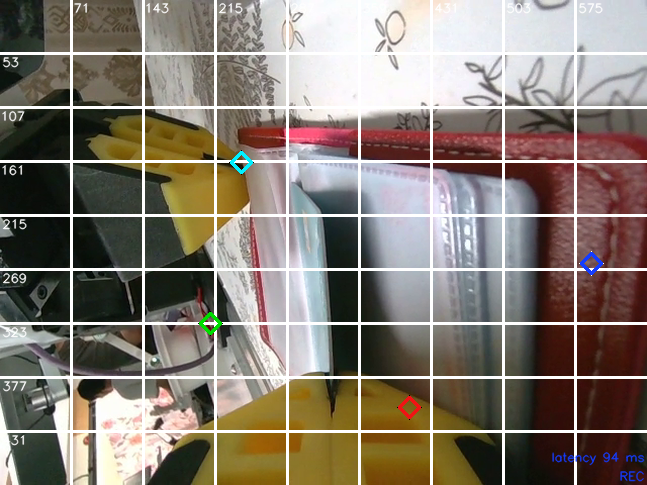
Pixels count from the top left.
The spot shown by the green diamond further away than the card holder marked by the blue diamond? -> Yes
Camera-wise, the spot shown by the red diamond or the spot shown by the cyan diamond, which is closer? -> The spot shown by the red diamond, I think.
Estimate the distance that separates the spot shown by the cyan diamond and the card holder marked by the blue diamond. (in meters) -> Around 0.152 m, point to point.
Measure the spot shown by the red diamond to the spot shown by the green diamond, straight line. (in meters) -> The distance is about 0.338 m.
